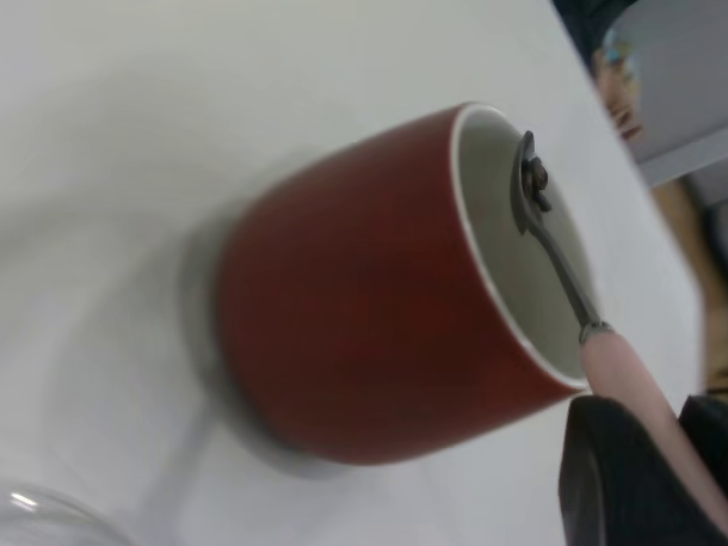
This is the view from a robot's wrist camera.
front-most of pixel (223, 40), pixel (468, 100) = Pixel (223, 40)
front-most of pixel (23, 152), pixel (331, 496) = Pixel (23, 152)
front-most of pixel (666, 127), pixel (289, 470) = Pixel (289, 470)
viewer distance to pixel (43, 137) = 19.4 centimetres
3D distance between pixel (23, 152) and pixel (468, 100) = 30.5 centimetres
